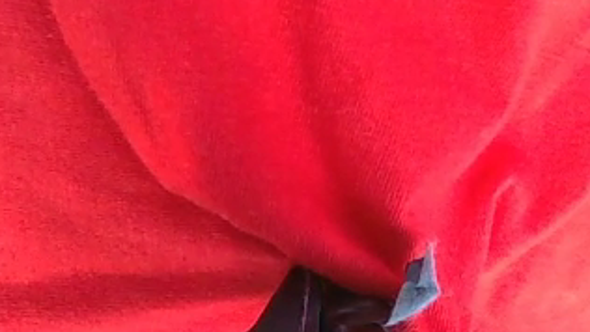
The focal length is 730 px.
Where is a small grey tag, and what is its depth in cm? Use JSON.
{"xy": [421, 290], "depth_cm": 14.4}
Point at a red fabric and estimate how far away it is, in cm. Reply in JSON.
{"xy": [118, 34], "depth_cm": 10.6}
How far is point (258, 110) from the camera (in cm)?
11.9
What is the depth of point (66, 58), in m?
0.11
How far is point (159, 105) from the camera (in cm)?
11.4
